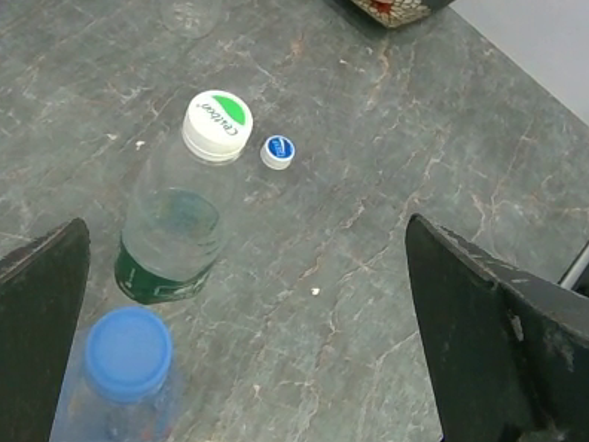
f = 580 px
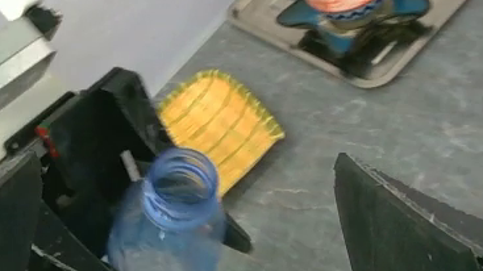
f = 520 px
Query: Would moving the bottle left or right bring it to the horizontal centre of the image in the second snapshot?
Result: right
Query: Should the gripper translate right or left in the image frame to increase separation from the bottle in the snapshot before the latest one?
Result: right
